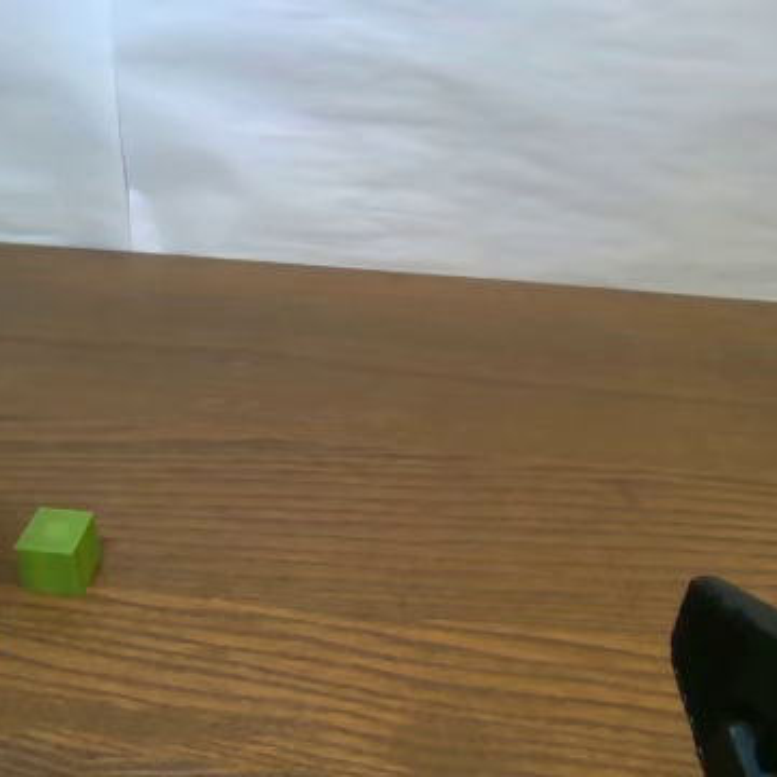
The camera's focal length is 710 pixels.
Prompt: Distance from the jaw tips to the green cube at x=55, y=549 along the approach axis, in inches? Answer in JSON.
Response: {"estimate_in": 6.2}

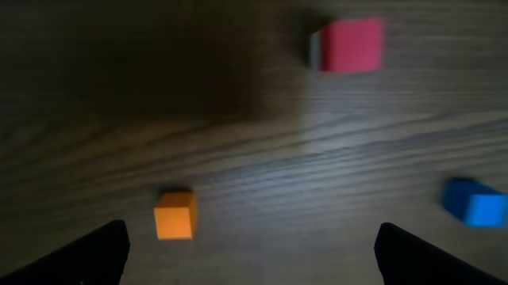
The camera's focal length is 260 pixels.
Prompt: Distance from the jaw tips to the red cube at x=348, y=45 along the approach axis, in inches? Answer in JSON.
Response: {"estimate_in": 3.1}

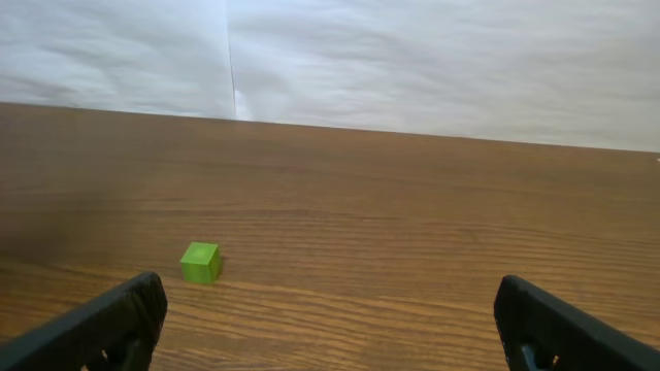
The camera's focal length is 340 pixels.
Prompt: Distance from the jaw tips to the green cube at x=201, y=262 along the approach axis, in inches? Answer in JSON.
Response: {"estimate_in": 6.2}

